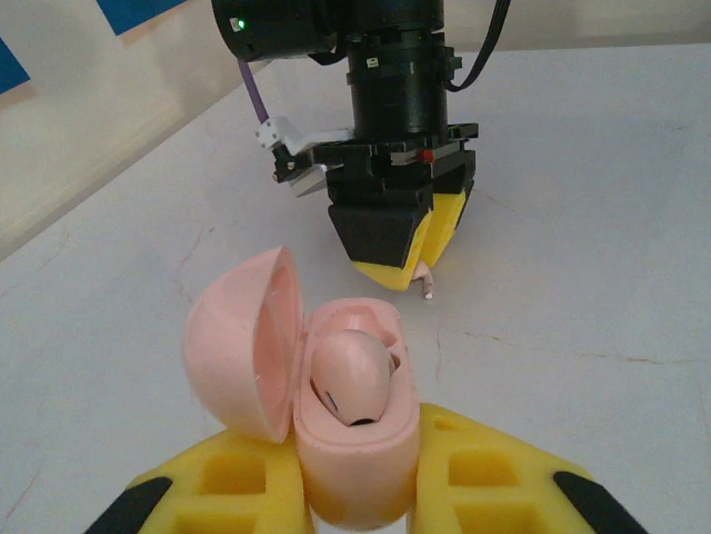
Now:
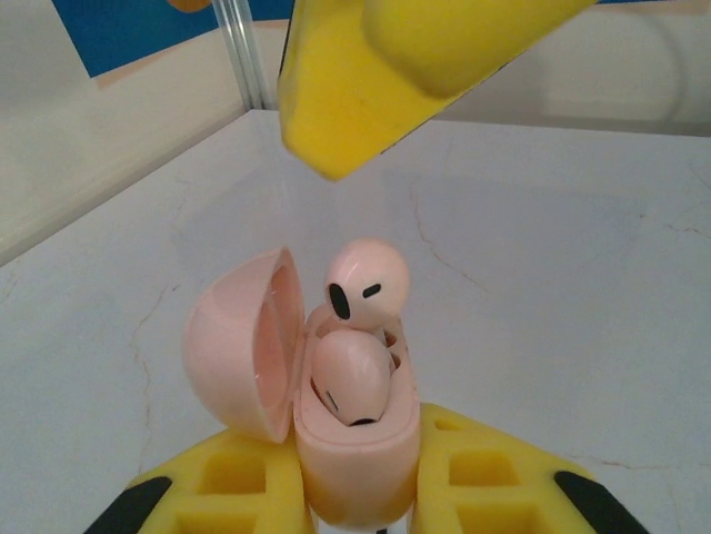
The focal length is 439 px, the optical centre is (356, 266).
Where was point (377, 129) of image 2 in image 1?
moved
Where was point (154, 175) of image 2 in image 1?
[185, 129]
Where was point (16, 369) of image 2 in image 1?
[76, 307]
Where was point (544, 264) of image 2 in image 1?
[574, 182]
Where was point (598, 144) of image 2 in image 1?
[635, 59]
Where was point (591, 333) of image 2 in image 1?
[621, 244]
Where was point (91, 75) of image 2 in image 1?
[117, 32]
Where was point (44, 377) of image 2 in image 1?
[102, 313]
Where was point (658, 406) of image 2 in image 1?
[688, 307]
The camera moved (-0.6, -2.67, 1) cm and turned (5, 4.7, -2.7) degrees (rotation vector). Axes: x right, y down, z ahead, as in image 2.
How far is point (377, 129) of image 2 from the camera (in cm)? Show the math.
Match in image 1: it moved, so can't triangulate
Depth by eye ≈ 7.0 cm
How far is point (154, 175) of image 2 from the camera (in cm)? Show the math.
Match in image 1: (185, 129)
Lens distortion: small
With the camera's turn undone = (185, 129) rotated by (-5, -4.7, 2.7) degrees = (153, 157)
Disparity in y = 157 − 175 = -18 px
Pixels from centre = 157 − 266 = -109 px
Depth = (focal length × move down − pixels from centre × move ahead) ÷ disparity = (439 × (-2.67) − (-109) × 1) ÷ (-18) = (-1172.13 − (-109)) ÷ (-18) = -1063.13 ÷ (-18) = 59.1 cm
